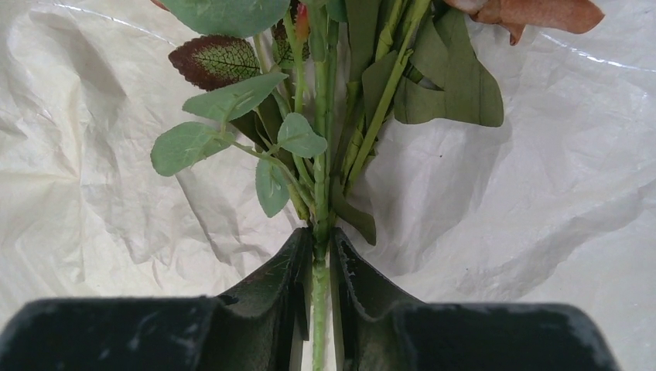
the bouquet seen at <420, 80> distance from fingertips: 0.075 m
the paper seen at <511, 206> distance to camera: 0.124 m
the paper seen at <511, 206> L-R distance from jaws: right 0.072 m
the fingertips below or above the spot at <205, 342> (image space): above
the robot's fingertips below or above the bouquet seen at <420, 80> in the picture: below
